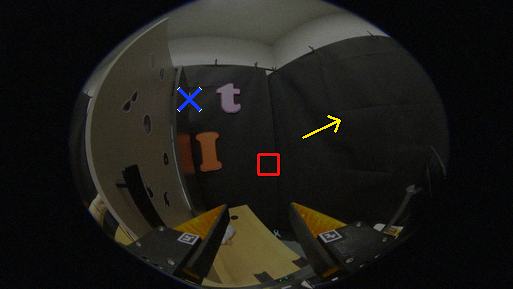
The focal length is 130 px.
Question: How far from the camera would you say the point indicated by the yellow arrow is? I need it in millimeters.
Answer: 236 mm

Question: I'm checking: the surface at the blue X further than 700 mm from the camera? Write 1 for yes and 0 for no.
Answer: 0

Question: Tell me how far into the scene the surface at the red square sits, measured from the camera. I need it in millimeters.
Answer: 416 mm

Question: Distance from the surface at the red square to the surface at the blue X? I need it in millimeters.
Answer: 334 mm

